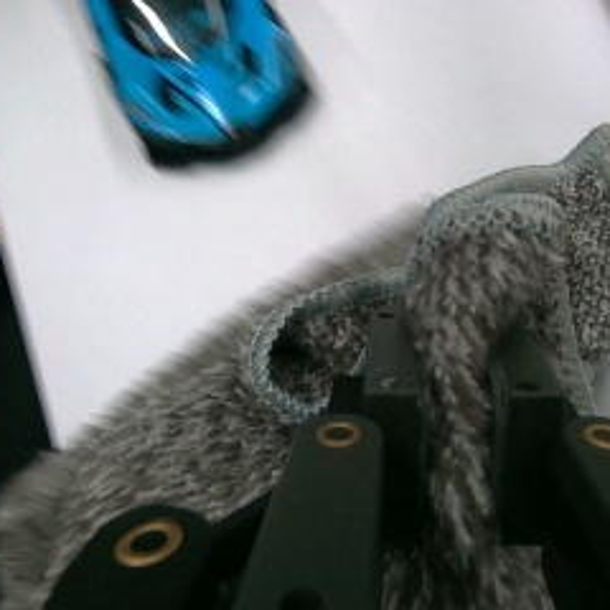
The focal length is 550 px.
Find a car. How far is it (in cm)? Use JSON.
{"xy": [202, 62], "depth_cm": 19.8}
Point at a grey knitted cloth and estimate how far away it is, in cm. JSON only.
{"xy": [532, 250], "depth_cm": 8.8}
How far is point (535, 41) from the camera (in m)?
0.22
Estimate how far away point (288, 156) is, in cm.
20.5
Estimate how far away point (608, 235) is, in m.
0.14
